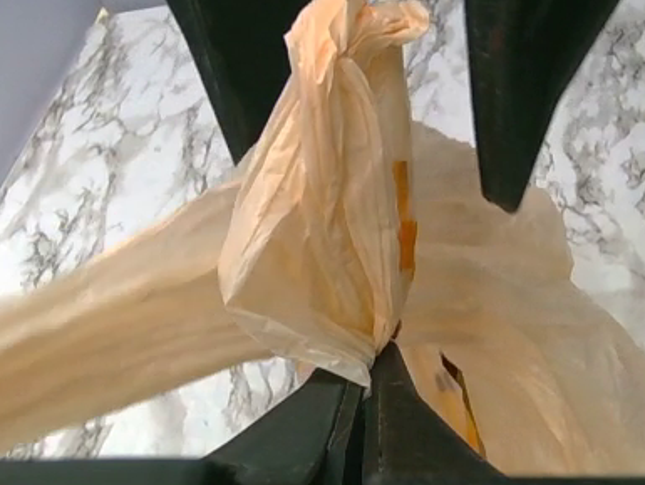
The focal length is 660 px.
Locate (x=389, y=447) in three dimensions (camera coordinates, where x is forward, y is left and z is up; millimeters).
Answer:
(82, -9, -26)

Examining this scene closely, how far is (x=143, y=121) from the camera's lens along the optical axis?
2.177 feet

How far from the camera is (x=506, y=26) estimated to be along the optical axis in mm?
124

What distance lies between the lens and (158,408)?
1.521 feet

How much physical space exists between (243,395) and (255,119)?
11.60 inches

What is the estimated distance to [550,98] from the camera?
0.464 ft

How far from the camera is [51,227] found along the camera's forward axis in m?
0.62

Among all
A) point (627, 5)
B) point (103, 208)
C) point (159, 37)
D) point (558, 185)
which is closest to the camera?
point (558, 185)

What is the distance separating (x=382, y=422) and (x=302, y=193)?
3.7 centimetres

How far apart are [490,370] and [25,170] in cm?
60.1

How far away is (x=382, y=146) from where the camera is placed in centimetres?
10.4

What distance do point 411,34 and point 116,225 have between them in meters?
0.53

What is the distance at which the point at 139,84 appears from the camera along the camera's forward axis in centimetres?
70.3

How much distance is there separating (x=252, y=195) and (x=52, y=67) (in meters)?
0.74

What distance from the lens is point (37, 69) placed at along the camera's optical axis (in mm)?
747

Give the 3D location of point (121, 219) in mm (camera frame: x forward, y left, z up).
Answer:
(592, 173, 20)

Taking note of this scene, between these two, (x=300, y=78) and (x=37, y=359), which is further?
(x=37, y=359)

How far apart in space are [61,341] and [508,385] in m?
0.14

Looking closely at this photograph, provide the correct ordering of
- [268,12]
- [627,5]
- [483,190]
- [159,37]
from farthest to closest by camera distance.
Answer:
[159,37], [627,5], [268,12], [483,190]

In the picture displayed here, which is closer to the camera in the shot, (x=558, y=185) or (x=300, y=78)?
(x=300, y=78)

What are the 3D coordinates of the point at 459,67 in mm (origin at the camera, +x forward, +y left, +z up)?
(553, -117, 147)

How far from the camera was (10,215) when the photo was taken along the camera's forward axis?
65.1 cm

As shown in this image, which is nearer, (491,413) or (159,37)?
(491,413)
